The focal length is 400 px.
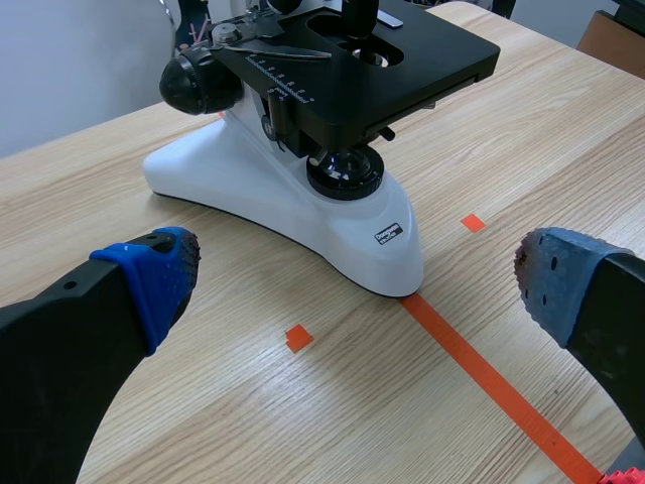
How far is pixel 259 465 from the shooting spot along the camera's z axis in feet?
0.887

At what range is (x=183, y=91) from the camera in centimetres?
31.1

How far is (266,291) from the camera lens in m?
0.354

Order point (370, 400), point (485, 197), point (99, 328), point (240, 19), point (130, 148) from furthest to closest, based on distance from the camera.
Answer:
point (130, 148) > point (485, 197) > point (370, 400) > point (240, 19) > point (99, 328)

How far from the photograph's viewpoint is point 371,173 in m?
0.323

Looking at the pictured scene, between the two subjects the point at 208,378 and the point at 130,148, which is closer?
the point at 208,378

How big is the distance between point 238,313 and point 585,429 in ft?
0.922

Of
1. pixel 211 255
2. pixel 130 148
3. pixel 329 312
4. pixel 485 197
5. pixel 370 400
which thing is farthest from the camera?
pixel 130 148

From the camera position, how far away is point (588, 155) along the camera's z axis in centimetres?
47.9

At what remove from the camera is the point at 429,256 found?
0.381 metres

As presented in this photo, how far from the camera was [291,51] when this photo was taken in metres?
0.238

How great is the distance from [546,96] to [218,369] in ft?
1.849

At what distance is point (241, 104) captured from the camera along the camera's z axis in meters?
0.346

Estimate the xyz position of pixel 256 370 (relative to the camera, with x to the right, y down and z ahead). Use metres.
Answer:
(-0.055, 0.095, 0.311)

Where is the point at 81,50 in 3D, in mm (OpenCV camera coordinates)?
(-734, -595, 1176)

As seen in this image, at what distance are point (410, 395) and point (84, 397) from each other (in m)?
0.265

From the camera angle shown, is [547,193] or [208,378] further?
[547,193]

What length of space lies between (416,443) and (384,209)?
179mm

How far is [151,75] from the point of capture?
141.3 cm

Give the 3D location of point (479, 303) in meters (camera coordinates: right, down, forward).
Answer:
(0.136, 0.048, 0.350)

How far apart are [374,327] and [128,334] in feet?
0.872

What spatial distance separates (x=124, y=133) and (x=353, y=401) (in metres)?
0.423

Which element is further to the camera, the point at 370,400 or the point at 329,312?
the point at 329,312
